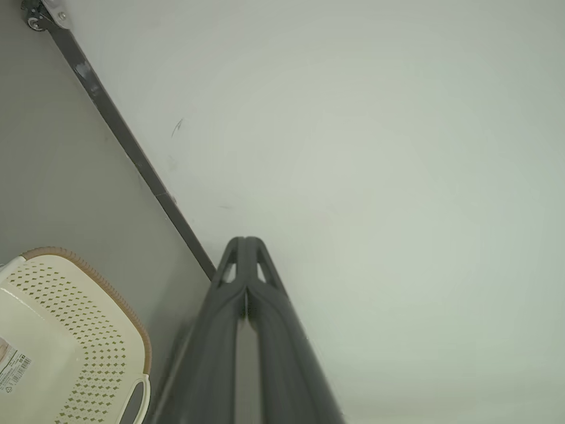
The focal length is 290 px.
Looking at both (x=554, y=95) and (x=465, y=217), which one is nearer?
(x=554, y=95)

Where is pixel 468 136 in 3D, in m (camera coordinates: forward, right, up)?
(0.475, 0.288, 0.118)

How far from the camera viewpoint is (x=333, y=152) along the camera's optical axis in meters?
0.52

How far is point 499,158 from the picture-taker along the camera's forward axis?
48.7cm

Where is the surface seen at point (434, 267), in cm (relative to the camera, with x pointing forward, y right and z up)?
(62.3, 31.6, -11.7)

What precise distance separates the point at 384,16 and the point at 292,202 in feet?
1.09

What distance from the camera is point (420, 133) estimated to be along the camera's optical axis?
0.48m

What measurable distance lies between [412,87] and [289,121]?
0.19 m

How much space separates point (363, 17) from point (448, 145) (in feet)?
0.77

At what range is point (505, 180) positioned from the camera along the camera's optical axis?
50.4 cm

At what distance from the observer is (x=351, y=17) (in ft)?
1.38

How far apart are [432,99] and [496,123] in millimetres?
106

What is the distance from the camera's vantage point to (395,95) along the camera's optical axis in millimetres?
461

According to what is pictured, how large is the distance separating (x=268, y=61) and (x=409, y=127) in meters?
0.25

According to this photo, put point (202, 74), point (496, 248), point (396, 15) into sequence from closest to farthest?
point (396, 15), point (202, 74), point (496, 248)

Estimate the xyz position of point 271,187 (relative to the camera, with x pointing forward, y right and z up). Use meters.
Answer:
(0.582, -0.023, 0.049)

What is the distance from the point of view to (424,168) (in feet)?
1.67

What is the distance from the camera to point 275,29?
0.44 m

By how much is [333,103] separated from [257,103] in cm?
12.6

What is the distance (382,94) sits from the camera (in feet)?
1.52

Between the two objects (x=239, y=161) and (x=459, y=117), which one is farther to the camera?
(x=239, y=161)

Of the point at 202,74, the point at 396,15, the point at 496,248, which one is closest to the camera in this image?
the point at 396,15
